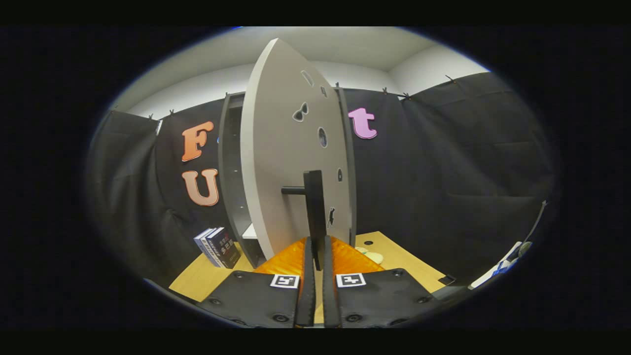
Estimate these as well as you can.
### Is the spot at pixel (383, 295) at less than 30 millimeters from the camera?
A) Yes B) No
B

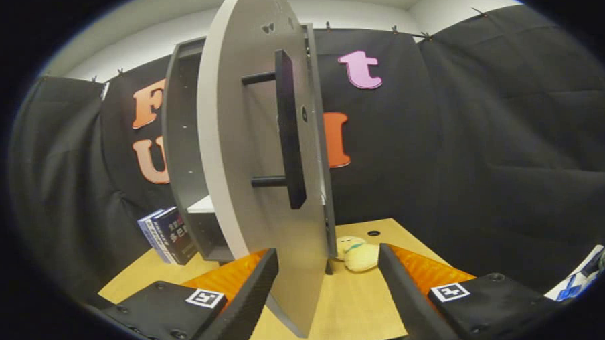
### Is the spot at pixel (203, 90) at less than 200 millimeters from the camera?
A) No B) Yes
B

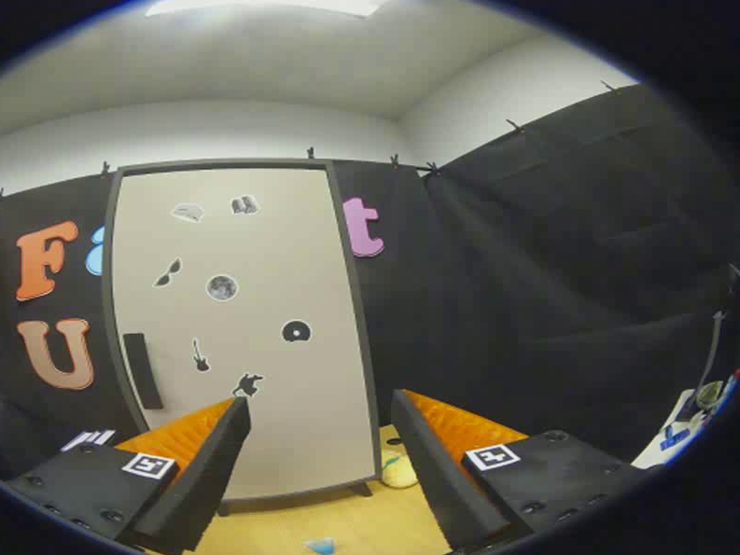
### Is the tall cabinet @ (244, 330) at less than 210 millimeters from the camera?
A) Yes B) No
B

